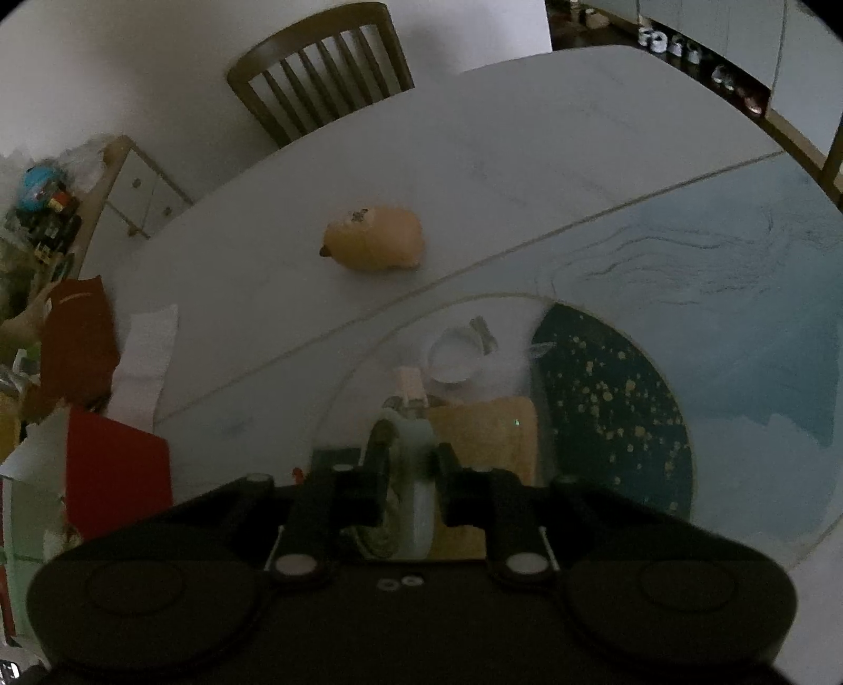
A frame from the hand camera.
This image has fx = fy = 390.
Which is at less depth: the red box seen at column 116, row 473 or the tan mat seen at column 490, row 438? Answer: The tan mat is the nearer one.
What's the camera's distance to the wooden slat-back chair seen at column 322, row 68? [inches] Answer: It's about 31 inches away.
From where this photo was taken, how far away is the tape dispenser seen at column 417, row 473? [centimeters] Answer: The camera is 12 centimeters from the tape dispenser seen at column 417, row 473.
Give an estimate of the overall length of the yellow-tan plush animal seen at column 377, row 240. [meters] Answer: around 0.07 meters
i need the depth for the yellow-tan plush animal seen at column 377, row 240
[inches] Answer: About 10 inches.
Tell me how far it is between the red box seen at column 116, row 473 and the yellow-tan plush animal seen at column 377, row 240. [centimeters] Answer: Close to 26 centimeters.
